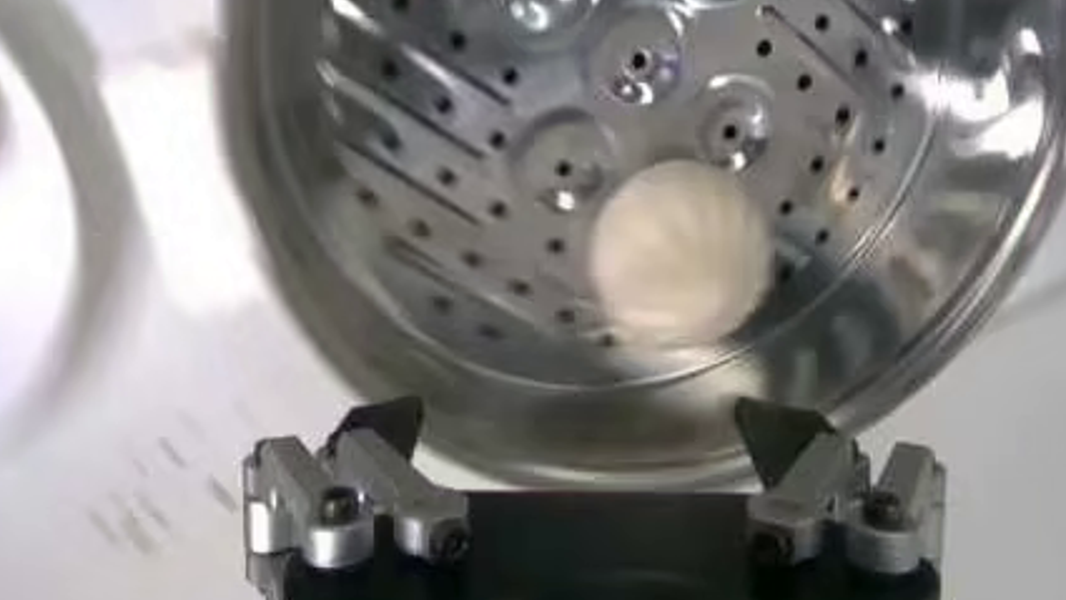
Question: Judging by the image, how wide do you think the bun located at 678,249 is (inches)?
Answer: About 2.8 inches, judging by the image.

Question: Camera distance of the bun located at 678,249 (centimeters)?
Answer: Estimated at 32.1 centimeters.

